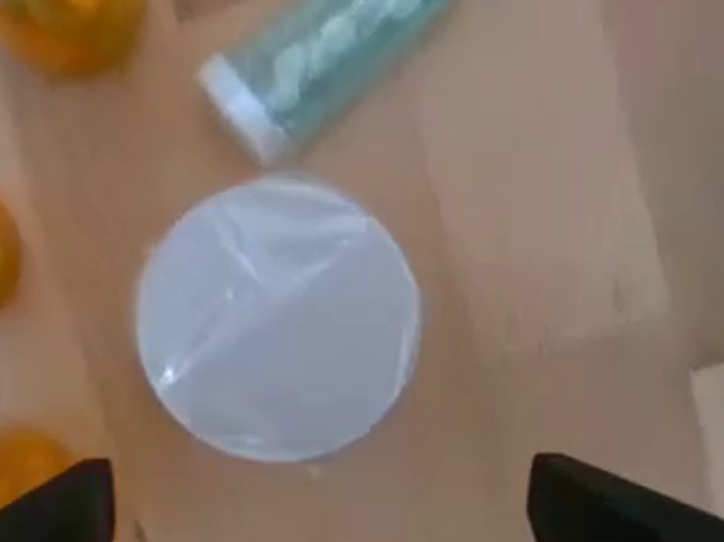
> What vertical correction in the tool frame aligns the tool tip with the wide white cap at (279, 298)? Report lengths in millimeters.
Up: 25 millimeters.
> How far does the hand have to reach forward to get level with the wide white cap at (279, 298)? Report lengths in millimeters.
Approx. 17 millimeters.
